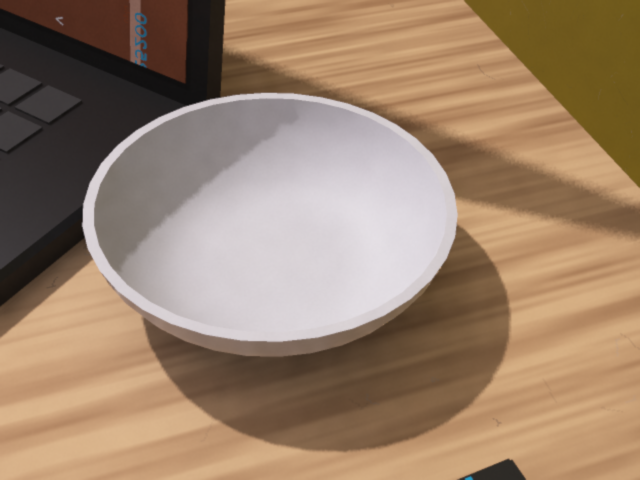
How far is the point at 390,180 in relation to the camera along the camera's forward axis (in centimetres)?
28.3

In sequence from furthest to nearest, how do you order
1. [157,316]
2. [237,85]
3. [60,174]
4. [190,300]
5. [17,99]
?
[237,85] > [17,99] > [60,174] > [190,300] > [157,316]

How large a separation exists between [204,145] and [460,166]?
89 mm

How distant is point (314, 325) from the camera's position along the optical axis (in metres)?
0.253

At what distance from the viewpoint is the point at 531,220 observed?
29.5 cm

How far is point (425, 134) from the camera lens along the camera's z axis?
1.072ft

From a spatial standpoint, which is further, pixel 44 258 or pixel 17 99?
pixel 17 99

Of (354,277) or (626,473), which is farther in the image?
(354,277)

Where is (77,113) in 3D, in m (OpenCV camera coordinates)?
(-0.083, -0.043, 0.310)

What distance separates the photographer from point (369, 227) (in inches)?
11.06

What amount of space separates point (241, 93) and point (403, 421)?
0.514ft

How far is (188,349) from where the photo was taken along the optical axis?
25.2 cm

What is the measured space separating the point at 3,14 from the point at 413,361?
211mm

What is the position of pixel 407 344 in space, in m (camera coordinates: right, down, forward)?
(0.025, 0.030, 0.255)

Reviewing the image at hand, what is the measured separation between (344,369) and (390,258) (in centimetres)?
3.9

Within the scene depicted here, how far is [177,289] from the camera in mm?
261

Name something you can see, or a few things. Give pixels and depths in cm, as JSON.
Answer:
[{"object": "bowl", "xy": [270, 222], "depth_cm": 28.4}]

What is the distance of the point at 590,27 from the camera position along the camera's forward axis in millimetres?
315
